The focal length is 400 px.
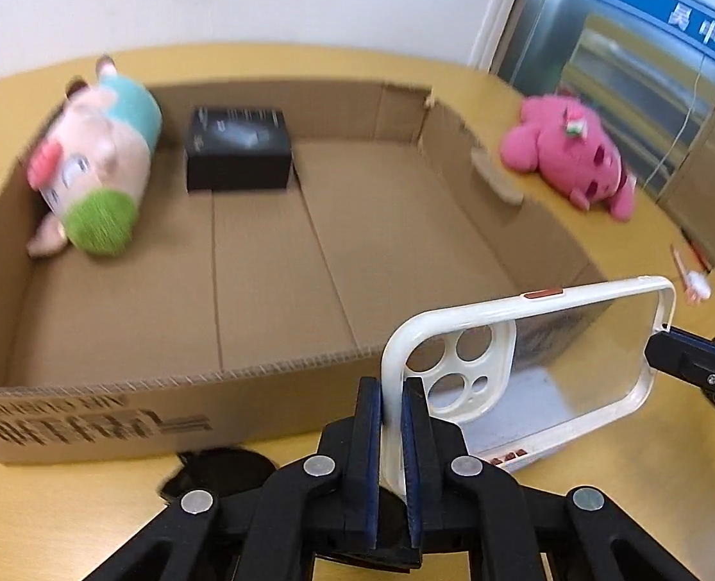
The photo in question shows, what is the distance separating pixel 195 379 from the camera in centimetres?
14.9

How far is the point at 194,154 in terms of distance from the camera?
0.312 meters

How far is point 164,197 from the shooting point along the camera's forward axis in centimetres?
33.2

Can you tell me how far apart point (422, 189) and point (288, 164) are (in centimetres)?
15.4

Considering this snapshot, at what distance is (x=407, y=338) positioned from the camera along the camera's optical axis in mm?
114

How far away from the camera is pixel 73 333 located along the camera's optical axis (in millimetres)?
225

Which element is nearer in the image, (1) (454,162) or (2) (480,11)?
(1) (454,162)

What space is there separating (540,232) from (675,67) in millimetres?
670

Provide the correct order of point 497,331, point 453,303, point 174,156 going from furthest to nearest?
1. point 174,156
2. point 453,303
3. point 497,331

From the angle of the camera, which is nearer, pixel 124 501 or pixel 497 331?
pixel 497 331

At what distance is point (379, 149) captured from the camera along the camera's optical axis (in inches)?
18.18

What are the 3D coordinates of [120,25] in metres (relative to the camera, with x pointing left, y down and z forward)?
(0.523, -0.559, 0.591)

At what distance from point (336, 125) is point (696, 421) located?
20.88 inches

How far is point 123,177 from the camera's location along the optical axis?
25.2cm

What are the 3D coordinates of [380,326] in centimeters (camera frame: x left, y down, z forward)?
(-1.7, 2.6, 28.9)

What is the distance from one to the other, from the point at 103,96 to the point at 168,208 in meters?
0.122

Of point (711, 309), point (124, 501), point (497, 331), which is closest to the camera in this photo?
point (497, 331)

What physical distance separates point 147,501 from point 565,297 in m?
0.231

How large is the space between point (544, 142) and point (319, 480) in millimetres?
565

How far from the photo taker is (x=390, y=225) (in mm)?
368

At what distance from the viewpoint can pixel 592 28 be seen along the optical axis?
678mm

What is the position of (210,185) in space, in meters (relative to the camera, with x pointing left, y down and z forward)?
(0.137, -0.096, 0.340)

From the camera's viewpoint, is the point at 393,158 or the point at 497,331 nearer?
the point at 497,331
